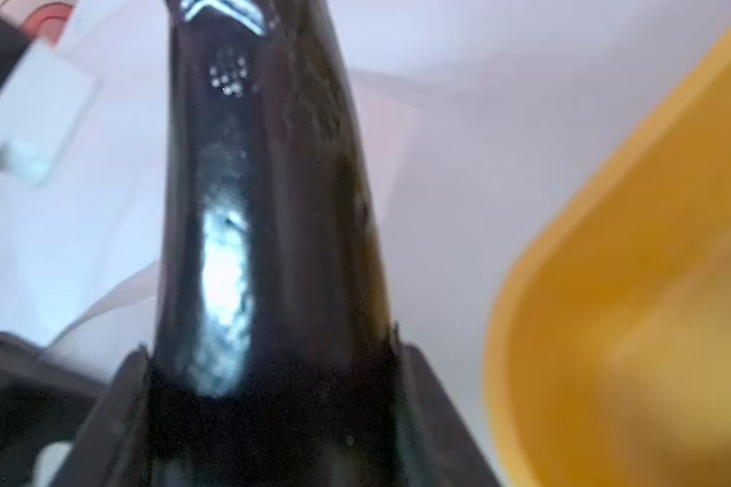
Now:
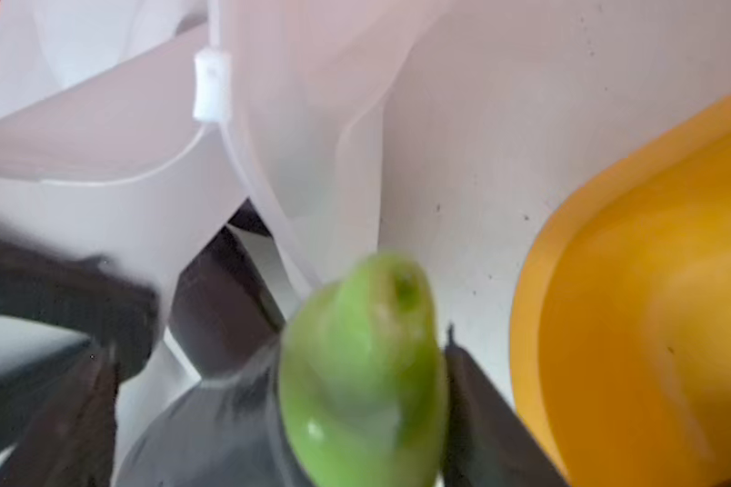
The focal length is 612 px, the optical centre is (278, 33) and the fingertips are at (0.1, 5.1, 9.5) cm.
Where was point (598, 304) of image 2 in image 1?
[556, 369]
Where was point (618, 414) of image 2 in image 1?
[593, 470]
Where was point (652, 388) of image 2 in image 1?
[614, 443]
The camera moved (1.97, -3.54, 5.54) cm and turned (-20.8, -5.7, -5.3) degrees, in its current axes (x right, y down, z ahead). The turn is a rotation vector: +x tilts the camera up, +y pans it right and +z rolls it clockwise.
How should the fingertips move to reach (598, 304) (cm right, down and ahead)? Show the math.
Match in image 1: (556, 369)
Lens distortion: small
With the camera's turn undone = (556, 369) rotated by (20.8, 5.7, 5.3) degrees = (572, 151)
Disparity in y = 151 - 304 = -153 px
Pixels from centre = 151 - 33 = 118 px
Depth = (focal length * move down - pixels from centre * move ahead) / disparity = (612 * (-3.54) - 118 * 5.54) / (-153) = (-2166.48 - 653.72) / (-153) = -2820.2 / (-153) = 18.4 cm
Right of the camera ~ 9.7 cm
Down from the camera ~ 7.6 cm
Offset = (right, down, depth) - fingertips = (9.7, 7.6, 18.4) - (0.1, 5.1, 9.5) = (9.6, 2.5, 8.9) cm
Would the fingertips close on that exact spot? no
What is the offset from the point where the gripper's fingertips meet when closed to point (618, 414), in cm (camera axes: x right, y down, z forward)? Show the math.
Match in image 1: (593, 470)
Lens distortion: small
With the camera's turn undone = (593, 470) rotated by (20.8, 5.7, 5.3) degrees = (584, 231)
Disparity in y = 231 - 414 = -183 px
Pixels from centre = 231 - 33 = 198 px
Depth = (focal length * move down - pixels from centre * move ahead) / disparity = (612 * (-3.54) - 198 * 5.54) / (-183) = (-2166.48 - 1096.92) / (-183) = -3263.4 / (-183) = 17.8 cm
Right of the camera ~ 9.9 cm
Down from the camera ~ 10.3 cm
Offset = (right, down, depth) - fingertips = (9.9, 10.3, 17.8) - (0.1, 5.1, 9.5) = (9.8, 5.2, 8.3) cm
Would the fingertips close on that exact spot? no
